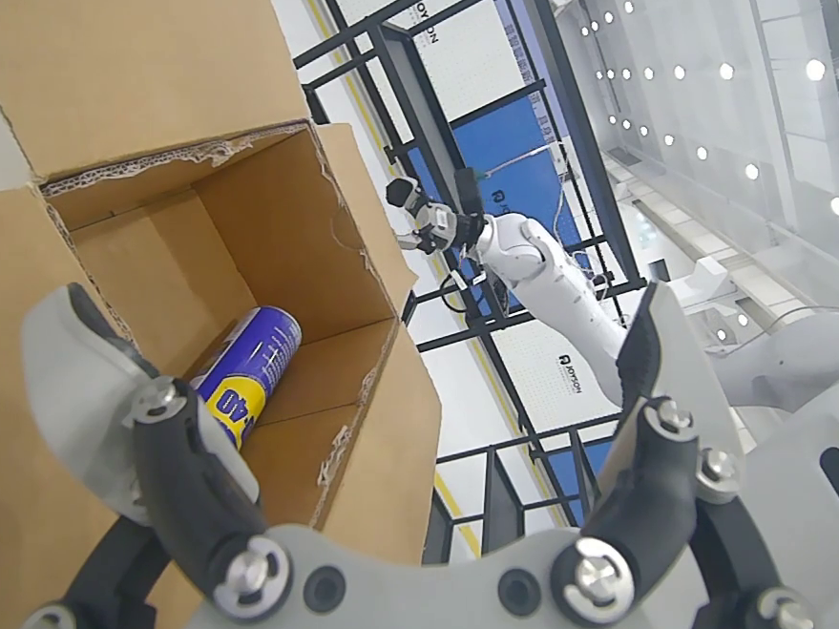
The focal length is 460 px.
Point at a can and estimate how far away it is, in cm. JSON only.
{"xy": [237, 384], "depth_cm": 36.0}
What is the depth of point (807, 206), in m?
4.560
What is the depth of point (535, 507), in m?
1.973
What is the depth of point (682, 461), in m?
0.074
